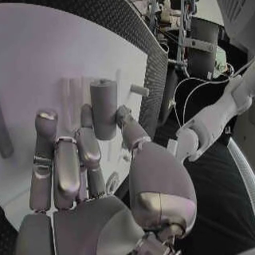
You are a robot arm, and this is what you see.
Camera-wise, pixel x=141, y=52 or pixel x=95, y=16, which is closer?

pixel x=95, y=16

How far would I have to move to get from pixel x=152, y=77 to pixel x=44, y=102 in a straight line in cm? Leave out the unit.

39.8

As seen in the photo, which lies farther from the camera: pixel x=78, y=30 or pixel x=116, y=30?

pixel x=116, y=30

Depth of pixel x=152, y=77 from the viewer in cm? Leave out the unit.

41.4

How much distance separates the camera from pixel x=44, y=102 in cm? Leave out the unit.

9.3

